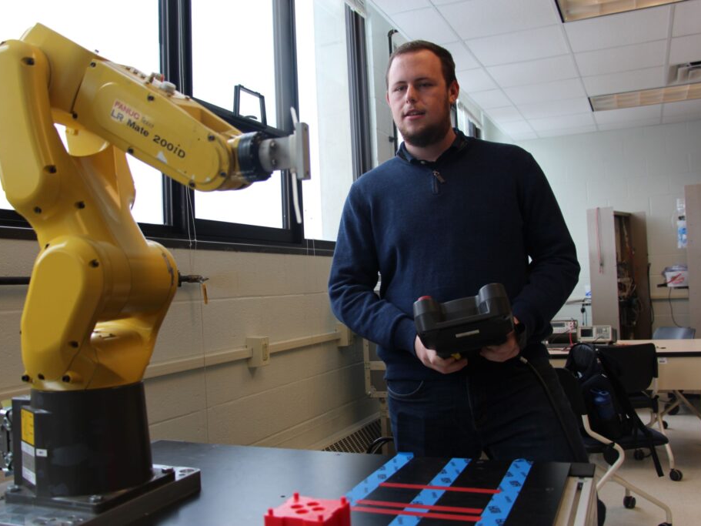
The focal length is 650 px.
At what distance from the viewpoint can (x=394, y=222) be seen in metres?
1.51

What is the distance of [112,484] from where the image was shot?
838 mm

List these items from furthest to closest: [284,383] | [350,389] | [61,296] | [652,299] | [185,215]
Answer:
[652,299], [350,389], [284,383], [185,215], [61,296]

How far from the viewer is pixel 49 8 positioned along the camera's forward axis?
195cm

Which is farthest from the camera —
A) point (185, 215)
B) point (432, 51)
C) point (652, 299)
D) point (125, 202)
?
point (652, 299)

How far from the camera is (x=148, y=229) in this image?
6.90 ft

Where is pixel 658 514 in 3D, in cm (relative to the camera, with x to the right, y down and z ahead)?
(150, 122, 317)

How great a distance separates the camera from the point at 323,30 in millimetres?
3623

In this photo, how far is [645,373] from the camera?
12.0 feet

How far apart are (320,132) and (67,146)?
2.68 m

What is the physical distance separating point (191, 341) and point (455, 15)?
9.30 ft

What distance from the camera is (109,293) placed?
85 centimetres

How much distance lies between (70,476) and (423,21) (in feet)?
12.6

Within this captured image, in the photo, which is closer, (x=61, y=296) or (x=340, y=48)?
(x=61, y=296)

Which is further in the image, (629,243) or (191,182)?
(629,243)

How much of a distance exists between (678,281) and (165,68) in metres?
6.14

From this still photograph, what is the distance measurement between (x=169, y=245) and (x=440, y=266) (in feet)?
3.43

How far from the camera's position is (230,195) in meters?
2.67

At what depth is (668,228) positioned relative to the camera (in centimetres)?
707

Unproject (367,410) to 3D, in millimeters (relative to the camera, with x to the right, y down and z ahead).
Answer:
(93, 808, 3555)

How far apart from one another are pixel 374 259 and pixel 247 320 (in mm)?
1081

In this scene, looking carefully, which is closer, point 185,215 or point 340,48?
point 185,215

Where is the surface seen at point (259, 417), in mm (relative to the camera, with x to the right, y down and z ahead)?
(-358, 606, 2537)
